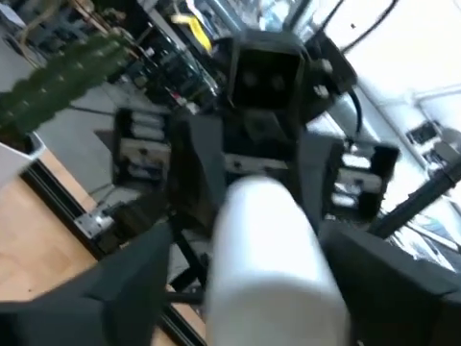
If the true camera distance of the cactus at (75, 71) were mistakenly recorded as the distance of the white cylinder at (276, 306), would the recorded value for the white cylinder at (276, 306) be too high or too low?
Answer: Too high.
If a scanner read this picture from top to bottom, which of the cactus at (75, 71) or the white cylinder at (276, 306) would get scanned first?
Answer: The cactus.
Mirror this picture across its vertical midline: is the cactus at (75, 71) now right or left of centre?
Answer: Right.
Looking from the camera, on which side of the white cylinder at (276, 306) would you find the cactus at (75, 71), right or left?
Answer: Left.
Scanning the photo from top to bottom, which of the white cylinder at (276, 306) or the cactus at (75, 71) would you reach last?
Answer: The white cylinder.
